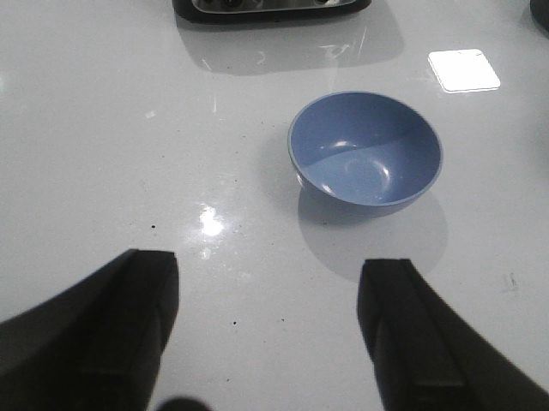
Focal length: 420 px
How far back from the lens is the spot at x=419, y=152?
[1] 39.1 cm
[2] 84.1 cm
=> [1] 39.1 cm
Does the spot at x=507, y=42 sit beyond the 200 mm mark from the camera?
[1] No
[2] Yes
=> [2] Yes
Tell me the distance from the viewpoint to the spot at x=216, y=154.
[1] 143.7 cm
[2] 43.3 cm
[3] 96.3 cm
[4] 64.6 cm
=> [2] 43.3 cm
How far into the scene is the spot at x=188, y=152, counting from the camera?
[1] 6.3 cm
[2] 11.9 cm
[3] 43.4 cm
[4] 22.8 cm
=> [3] 43.4 cm
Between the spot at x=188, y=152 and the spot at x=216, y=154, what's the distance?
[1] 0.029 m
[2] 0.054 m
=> [1] 0.029 m
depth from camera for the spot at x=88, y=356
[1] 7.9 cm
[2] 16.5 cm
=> [1] 7.9 cm
